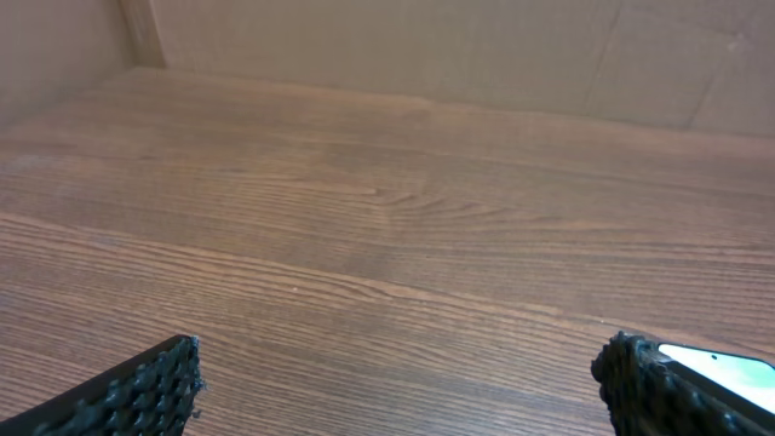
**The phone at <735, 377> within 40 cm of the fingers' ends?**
yes

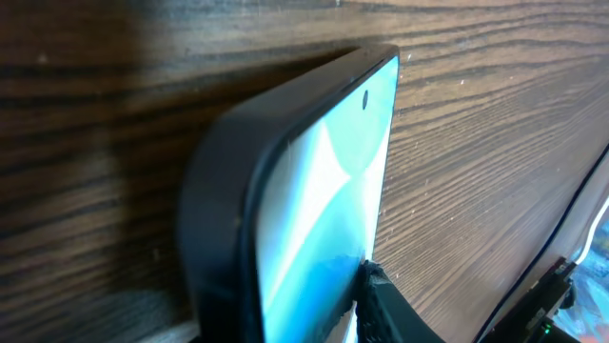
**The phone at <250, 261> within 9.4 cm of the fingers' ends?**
yes

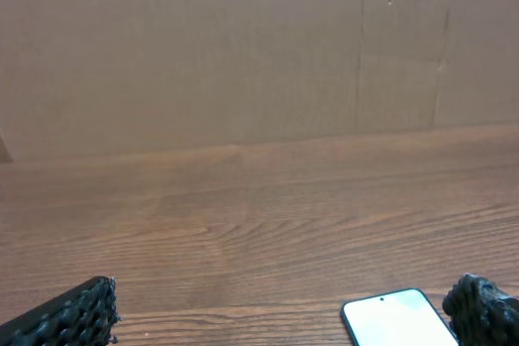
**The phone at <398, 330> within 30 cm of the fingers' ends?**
yes

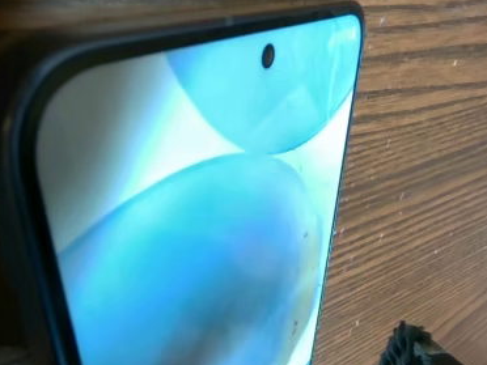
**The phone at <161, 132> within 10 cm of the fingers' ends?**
yes

